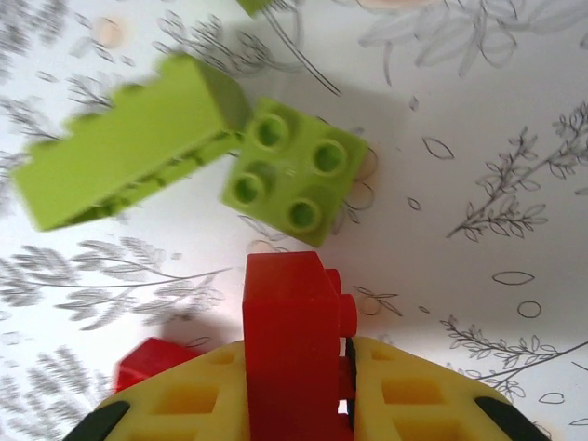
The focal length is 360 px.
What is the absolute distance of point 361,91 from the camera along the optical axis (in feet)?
0.356

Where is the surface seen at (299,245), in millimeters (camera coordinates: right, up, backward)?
(2, -8, -120)

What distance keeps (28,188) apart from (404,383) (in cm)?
10.8

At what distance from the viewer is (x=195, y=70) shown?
8.5 centimetres

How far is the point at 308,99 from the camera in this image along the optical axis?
4.40 inches

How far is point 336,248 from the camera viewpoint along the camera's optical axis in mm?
118

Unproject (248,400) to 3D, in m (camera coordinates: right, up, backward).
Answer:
(-0.009, -0.038, -0.076)

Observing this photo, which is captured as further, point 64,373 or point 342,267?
point 64,373

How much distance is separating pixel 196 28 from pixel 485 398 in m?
0.124

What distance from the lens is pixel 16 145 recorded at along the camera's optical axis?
0.135m

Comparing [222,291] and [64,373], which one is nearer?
[222,291]

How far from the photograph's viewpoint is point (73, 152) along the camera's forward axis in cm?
9.5

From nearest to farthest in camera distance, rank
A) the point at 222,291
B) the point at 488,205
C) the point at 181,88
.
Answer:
the point at 181,88
the point at 488,205
the point at 222,291

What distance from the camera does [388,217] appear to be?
113 mm

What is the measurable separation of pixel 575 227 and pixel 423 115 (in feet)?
0.178

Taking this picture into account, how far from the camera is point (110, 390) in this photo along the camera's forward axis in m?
0.146

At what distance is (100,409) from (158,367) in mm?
62
